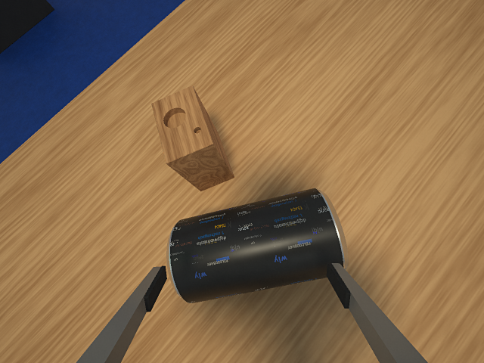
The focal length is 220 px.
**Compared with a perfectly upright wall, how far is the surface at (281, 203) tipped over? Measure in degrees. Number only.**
48

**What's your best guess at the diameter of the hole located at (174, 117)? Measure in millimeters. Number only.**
20

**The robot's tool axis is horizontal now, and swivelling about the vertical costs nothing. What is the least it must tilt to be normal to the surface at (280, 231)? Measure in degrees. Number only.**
86

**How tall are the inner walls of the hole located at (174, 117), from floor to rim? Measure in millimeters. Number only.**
6

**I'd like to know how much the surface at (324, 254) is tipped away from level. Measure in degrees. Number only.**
31

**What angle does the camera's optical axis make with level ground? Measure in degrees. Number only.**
68

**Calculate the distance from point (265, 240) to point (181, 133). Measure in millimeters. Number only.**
105

